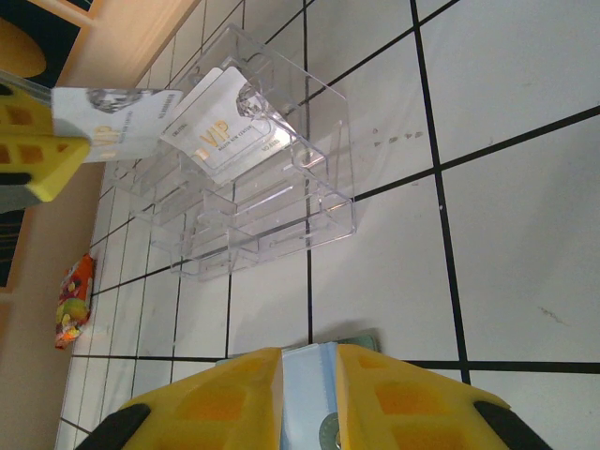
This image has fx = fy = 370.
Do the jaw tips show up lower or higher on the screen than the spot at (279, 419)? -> Higher.
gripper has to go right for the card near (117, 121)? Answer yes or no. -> No.
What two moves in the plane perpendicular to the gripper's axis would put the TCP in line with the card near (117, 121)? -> Left 9.4 cm, up 3.8 cm.
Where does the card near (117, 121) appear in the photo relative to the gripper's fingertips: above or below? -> Above.
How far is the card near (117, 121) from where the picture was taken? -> 18.4 cm.
